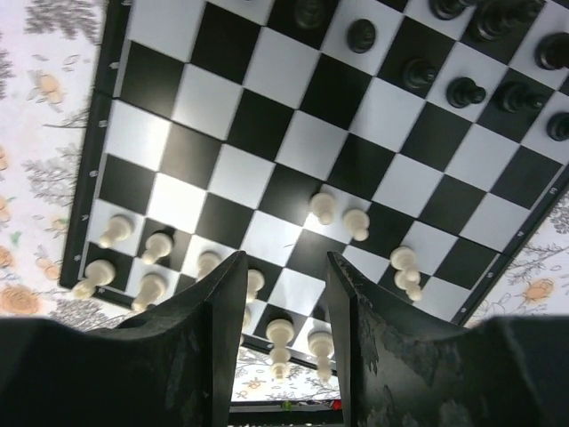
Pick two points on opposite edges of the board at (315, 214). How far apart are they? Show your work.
Real size ~ 19.2 cm
Endpoints: (315, 29), (315, 328)
Apparent size = 328 - 29 = 299 px
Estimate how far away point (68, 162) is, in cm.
22.3
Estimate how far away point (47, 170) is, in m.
0.225
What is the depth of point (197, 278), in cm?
22.8
